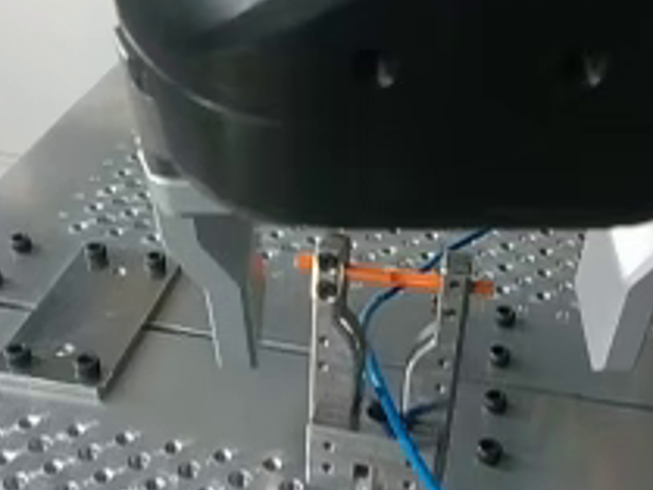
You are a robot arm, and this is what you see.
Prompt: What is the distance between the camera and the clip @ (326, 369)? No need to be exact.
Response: around 205 mm

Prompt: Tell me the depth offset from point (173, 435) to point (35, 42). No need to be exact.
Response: around 1372 mm

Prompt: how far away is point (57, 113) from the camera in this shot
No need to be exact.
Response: around 1823 mm

